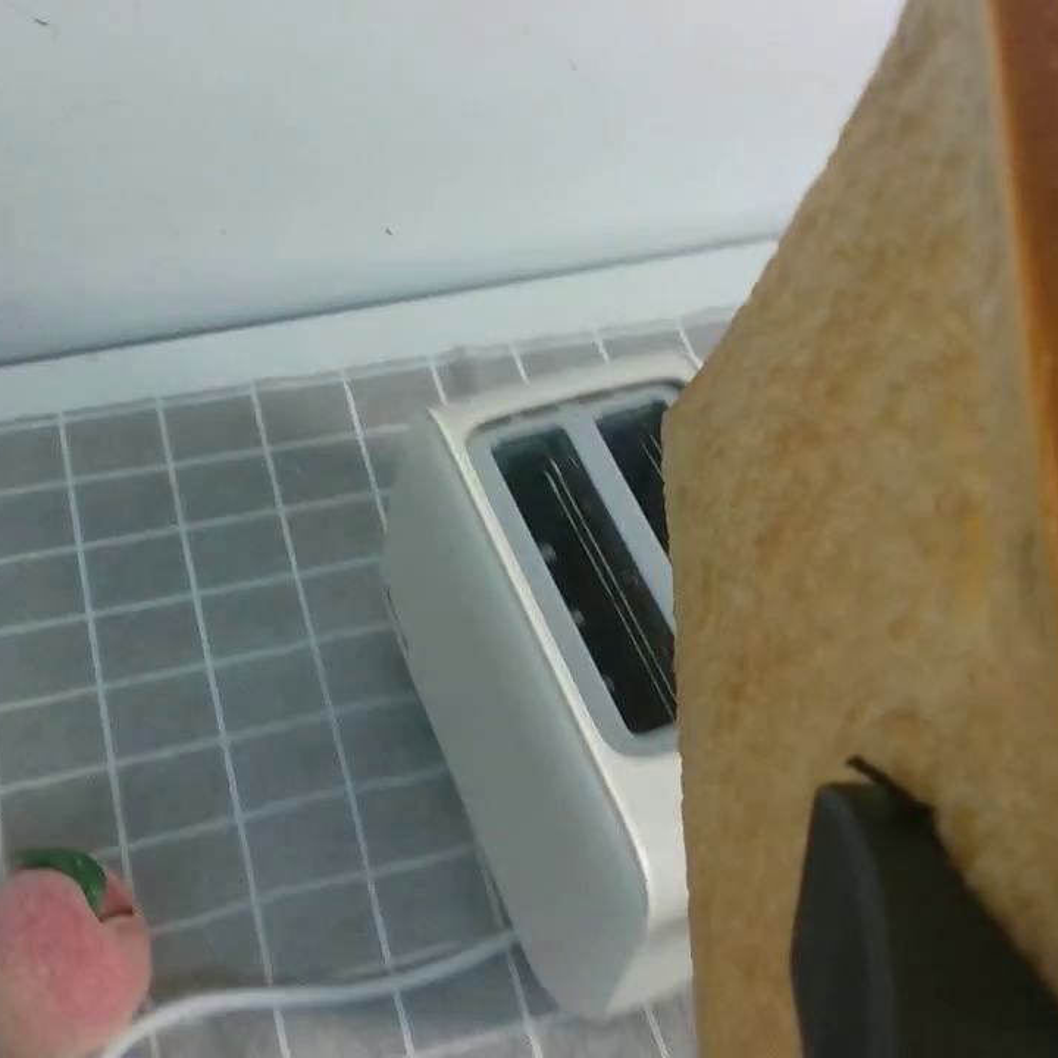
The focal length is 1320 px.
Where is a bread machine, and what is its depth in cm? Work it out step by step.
Position in the image: (510, 736)
Edge pixels: (535, 974), (538, 378)
Apparent size = √((538 − 535)² + (974 − 378)²) = 596 px
Physical size ≈ 22.5 cm
Depth = focal length × physical size / apparent size = 1320 × 22.5 / 596 = 49.8 cm
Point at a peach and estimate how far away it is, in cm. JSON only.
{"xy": [41, 961], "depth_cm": 45.9}
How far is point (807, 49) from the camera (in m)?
0.673
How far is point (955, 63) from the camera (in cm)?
10.0
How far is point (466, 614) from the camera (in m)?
0.475
